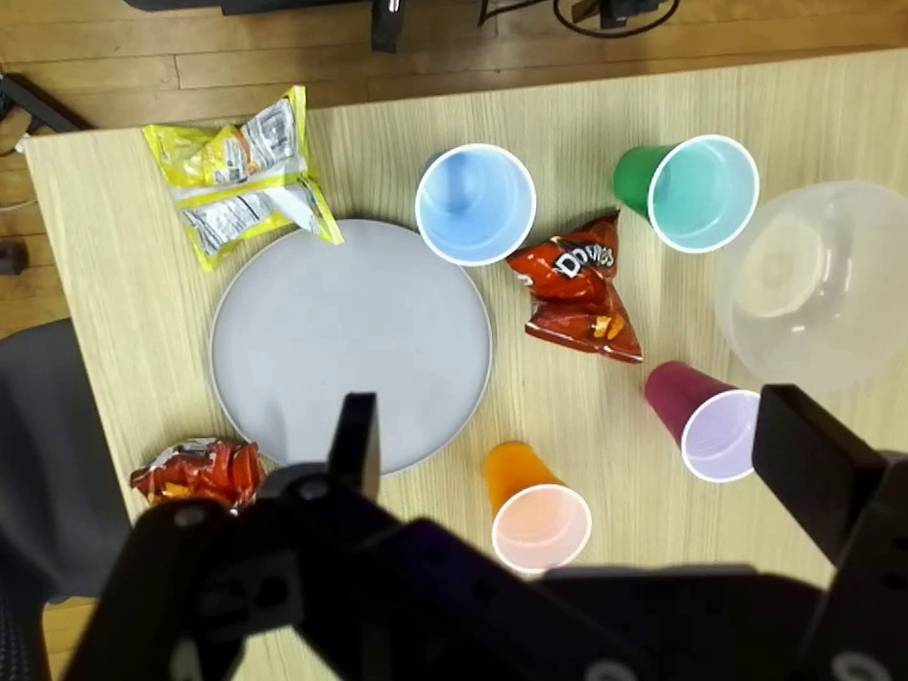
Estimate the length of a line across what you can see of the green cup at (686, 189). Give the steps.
Real span: about 10.0 cm
Endpoints: (678, 143), (699, 253)
Span in pixels = sqrt((699 - 678)^2 + (253 - 143)^2) = 112 px
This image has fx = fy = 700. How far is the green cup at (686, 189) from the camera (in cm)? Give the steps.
Distance from the camera = focal length * real span / span in pixels = 700 * 10.0 / 112 = 62.5 cm
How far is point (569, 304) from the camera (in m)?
0.644
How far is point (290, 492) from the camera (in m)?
0.115
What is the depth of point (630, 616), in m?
0.089
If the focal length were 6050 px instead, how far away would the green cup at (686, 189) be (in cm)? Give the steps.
Distance from the camera = focal length * real span / span in pixels = 6050 * 10.0 / 112 = 540.2 cm
